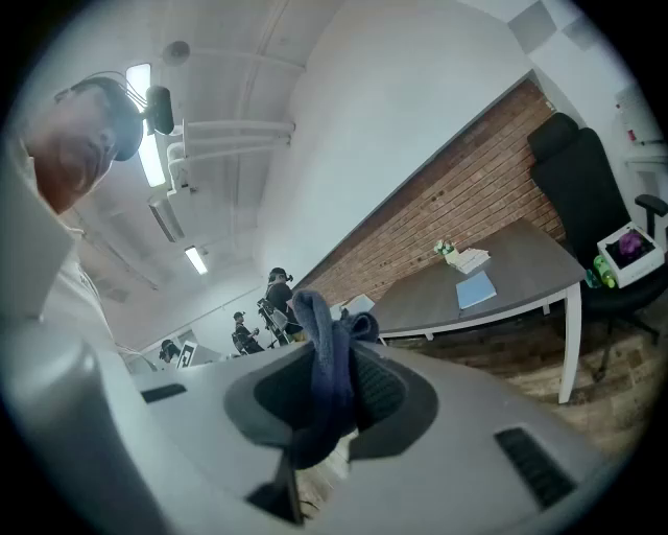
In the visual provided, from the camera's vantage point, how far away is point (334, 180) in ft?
4.634

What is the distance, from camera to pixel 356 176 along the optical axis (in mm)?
1236

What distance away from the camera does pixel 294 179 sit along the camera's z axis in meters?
1.805

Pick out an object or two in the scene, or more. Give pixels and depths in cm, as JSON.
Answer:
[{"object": "cloth", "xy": [318, 346], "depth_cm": 9.1}]

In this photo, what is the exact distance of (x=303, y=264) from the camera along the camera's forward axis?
250.9cm

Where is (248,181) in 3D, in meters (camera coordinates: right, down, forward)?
(-1.332, -1.332, 2.158)

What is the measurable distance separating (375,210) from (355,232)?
43.3 cm

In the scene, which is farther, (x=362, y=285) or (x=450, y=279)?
(x=362, y=285)

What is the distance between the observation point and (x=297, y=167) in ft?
5.523

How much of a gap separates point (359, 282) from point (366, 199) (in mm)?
1039

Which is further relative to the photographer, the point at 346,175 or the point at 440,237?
the point at 346,175

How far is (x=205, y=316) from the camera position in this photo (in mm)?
3373

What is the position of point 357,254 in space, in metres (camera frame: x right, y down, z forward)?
(0.288, -0.120, 1.793)

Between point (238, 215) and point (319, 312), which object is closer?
point (319, 312)

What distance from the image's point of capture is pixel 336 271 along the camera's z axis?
7.163 ft

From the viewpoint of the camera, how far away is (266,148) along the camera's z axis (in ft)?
5.013

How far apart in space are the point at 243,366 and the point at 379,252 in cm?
159.8

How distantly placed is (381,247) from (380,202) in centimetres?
47.6
